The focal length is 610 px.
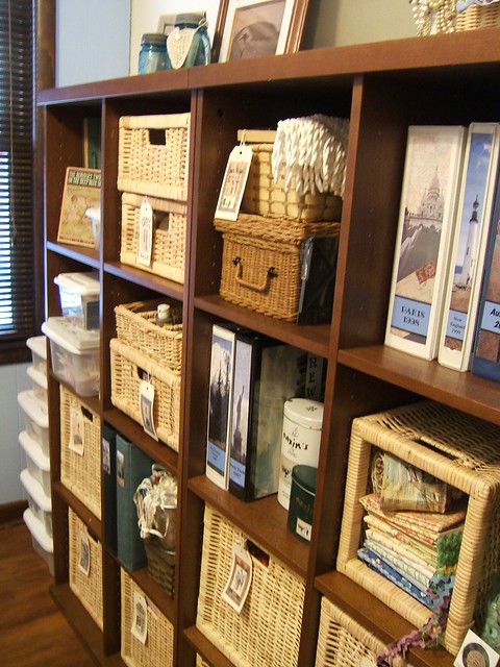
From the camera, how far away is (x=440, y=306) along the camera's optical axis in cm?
89

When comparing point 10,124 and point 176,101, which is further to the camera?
point 10,124

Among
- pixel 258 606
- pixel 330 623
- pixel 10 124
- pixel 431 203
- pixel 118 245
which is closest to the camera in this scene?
pixel 431 203

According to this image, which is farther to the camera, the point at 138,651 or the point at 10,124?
the point at 10,124

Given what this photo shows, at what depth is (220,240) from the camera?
1297mm

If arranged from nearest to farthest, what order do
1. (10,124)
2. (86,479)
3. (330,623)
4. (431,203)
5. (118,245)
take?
(431,203)
(330,623)
(118,245)
(86,479)
(10,124)

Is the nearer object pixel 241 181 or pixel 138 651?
pixel 241 181

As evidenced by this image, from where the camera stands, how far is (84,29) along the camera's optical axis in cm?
234

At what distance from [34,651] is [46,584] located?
34 centimetres

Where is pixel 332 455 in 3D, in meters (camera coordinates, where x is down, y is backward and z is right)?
(0.20, -1.01, 0.14)

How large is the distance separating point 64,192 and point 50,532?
50.3 inches

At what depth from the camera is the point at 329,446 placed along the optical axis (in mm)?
1000

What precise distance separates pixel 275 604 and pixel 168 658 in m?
0.57

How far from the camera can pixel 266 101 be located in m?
1.28

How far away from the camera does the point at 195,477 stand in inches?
55.3

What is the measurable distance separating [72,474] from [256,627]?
3.30ft

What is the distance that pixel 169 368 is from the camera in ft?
4.79

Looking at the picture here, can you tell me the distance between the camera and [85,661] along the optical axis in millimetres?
2016

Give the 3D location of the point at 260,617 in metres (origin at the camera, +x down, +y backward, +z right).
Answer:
(0.59, -1.28, 0.02)

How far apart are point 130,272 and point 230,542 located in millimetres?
683

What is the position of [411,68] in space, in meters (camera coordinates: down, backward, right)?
(-0.34, -0.79, 0.21)

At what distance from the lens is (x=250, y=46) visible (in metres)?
1.58

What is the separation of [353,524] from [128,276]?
82cm
